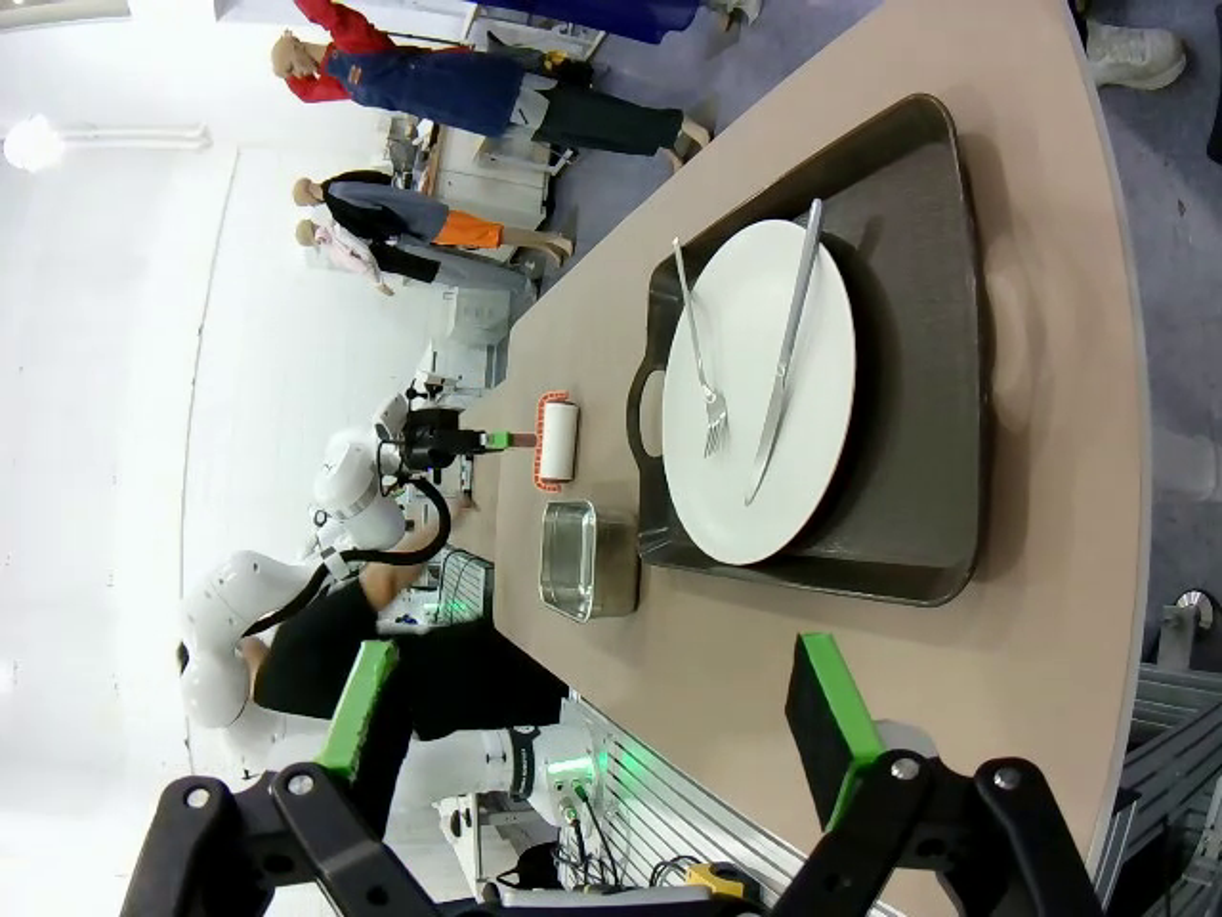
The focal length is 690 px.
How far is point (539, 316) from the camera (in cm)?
116.6
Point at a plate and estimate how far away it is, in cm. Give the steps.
Position in the image: (745, 287)
Endpoints: (737, 564), (779, 223)
Size in pixels = √((779 − 737)² + (564 − 223)²) = 344 px
Physical size ≈ 25.4 cm
Depth = focal length × physical size ÷ size in pixels = 690 × 25.4 ÷ 344 = 50.9 cm
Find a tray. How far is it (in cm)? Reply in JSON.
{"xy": [892, 533], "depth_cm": 38.7}
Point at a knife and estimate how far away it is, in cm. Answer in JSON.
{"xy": [774, 415], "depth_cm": 48.0}
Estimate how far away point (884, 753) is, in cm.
9.6
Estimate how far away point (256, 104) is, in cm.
449.2
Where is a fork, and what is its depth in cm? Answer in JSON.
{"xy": [715, 402], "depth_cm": 56.0}
